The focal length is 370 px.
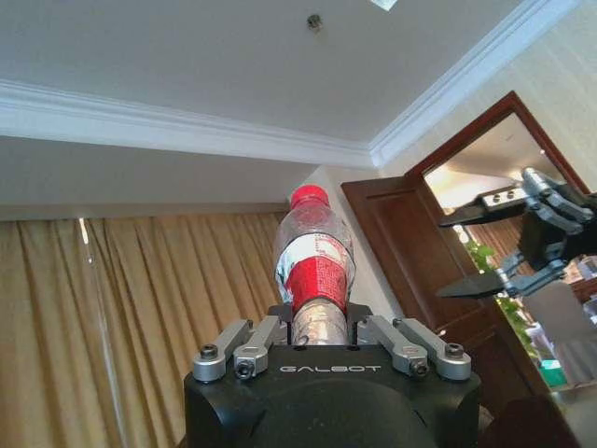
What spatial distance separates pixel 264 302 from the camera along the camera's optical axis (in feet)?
8.95

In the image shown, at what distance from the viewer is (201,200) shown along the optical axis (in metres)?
2.50

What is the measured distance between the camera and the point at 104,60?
1538 millimetres

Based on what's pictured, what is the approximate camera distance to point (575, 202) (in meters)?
0.26

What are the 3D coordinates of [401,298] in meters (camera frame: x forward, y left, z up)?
(2.178, -0.603, -0.415)

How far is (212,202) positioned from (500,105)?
6.673 feet

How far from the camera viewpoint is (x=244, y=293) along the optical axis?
269.8 cm

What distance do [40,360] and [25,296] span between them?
1.126 feet

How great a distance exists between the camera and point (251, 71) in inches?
75.54

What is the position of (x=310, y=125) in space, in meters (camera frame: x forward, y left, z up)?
(2.597, -0.072, 0.727)

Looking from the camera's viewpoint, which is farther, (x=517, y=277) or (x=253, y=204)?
(x=253, y=204)

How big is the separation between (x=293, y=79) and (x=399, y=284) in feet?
4.45

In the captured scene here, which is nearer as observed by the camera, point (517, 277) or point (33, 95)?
point (517, 277)

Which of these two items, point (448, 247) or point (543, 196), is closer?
point (543, 196)

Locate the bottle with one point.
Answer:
[314,265]

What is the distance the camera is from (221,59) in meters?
1.77

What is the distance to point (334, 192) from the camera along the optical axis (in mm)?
2519

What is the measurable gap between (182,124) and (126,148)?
37.3cm
